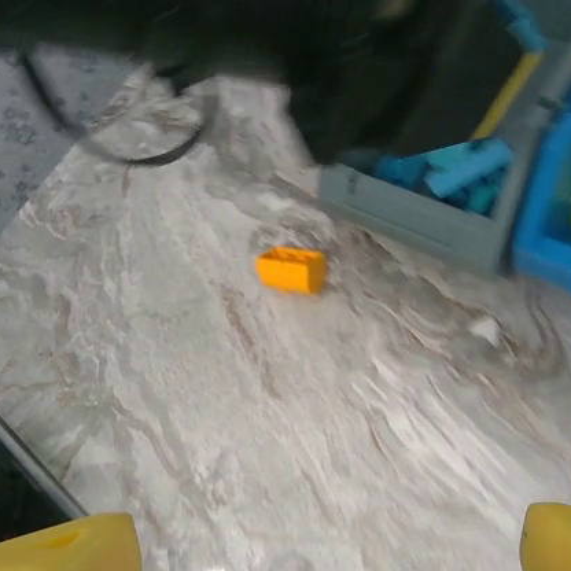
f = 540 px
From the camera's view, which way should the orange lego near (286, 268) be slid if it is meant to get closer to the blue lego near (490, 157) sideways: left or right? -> right
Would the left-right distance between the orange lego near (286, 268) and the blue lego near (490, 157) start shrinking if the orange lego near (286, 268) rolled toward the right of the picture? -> yes
